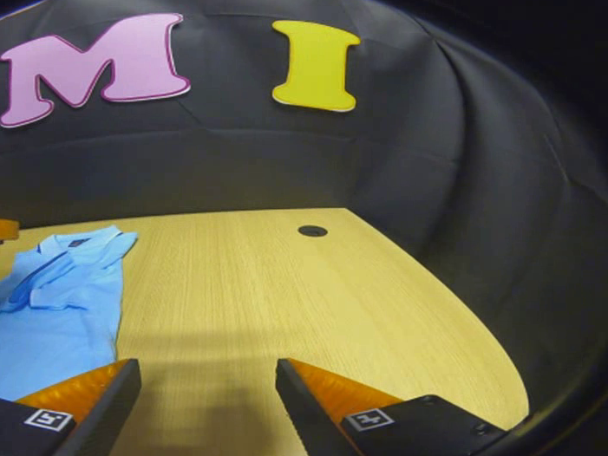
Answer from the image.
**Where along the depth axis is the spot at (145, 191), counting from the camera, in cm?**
Approximately 49.9 cm

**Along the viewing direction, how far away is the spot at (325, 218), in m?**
Approximately 0.611 m

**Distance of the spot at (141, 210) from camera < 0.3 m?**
No

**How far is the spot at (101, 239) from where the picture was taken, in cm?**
Approximately 38.9 cm

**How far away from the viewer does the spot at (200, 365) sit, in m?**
Approximately 0.189 m

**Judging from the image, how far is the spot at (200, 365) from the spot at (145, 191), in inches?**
Approximately 18.4 in

